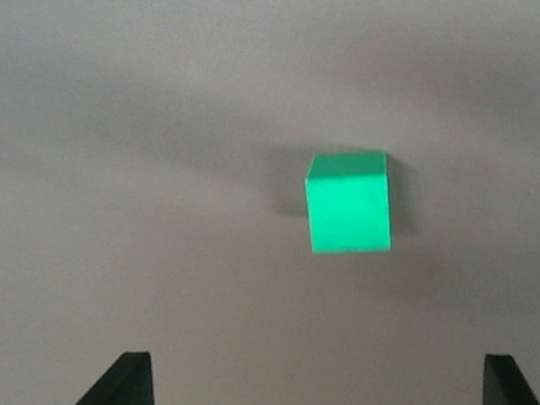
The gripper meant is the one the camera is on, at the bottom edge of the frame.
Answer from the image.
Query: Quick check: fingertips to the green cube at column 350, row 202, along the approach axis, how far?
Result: Approx. 6.7 cm
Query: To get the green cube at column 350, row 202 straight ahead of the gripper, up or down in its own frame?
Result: Up
